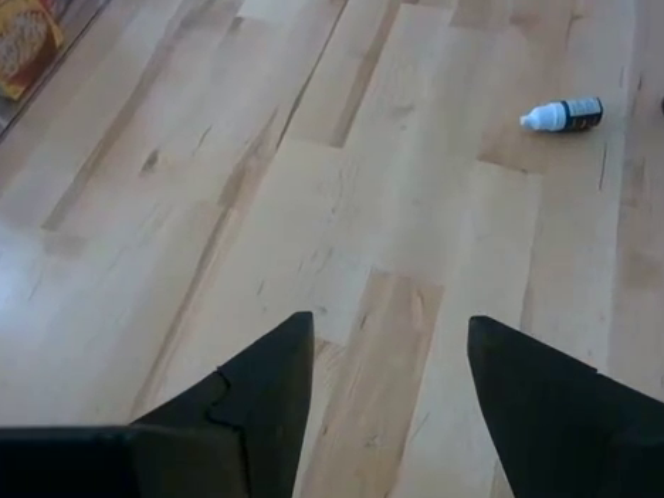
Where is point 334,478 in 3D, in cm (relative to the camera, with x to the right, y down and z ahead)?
(0.1, 11.2, 22.2)

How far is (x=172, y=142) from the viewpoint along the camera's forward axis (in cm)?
33.2

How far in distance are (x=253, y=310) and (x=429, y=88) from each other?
19.9cm

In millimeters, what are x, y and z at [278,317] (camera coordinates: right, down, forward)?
(-30, 39, 263)

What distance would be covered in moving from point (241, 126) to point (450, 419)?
23.6 centimetres

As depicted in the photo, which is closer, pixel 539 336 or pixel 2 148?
pixel 539 336

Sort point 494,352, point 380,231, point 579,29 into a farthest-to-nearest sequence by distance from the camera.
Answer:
1. point 579,29
2. point 380,231
3. point 494,352

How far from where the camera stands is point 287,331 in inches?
3.78

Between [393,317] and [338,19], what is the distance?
25.4 centimetres

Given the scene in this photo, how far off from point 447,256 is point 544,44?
19.2cm

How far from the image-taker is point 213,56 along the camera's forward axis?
0.37 metres

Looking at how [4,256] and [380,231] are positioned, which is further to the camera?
[4,256]

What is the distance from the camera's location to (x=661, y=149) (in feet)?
0.93

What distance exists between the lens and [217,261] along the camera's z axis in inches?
11.17

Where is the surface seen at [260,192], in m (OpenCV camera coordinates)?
(-0.046, -0.037, 0.303)

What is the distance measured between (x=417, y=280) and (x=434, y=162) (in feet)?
0.28

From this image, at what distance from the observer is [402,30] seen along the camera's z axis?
358mm

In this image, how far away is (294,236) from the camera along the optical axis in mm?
286

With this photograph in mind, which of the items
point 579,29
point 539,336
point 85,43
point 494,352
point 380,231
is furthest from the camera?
point 85,43

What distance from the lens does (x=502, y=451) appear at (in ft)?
0.29

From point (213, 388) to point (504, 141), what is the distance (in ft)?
0.92

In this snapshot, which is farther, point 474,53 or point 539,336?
point 474,53

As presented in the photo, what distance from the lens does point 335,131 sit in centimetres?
31.9
